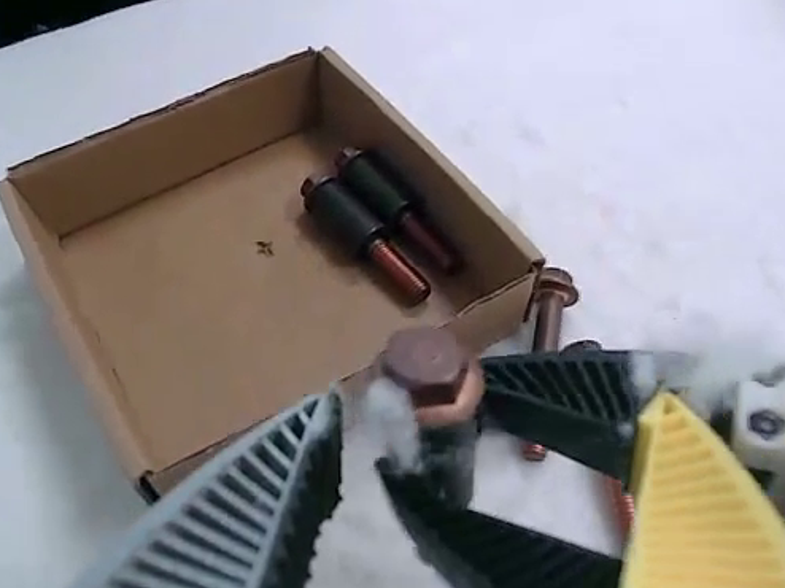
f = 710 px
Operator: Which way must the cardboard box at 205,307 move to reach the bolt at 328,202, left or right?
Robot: right
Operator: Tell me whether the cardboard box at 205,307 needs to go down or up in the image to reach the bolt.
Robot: up
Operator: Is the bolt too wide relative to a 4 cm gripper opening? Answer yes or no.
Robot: no
